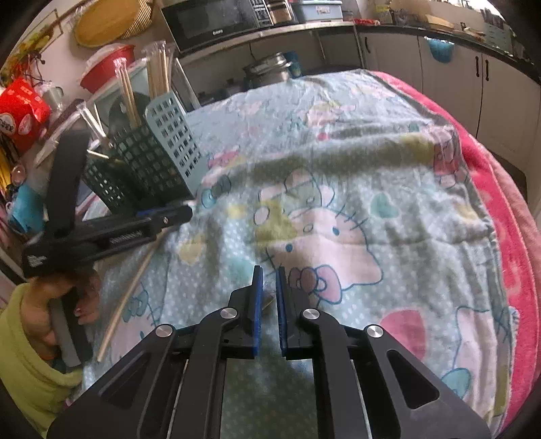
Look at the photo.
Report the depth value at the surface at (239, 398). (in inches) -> 3.3 in.
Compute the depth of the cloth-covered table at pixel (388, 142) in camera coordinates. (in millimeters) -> 166 mm.
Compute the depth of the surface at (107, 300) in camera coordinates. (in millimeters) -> 170 mm.
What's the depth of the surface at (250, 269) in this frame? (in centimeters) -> 14.3 cm.
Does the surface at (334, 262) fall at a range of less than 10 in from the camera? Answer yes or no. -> Yes.
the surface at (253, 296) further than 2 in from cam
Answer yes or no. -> Yes.
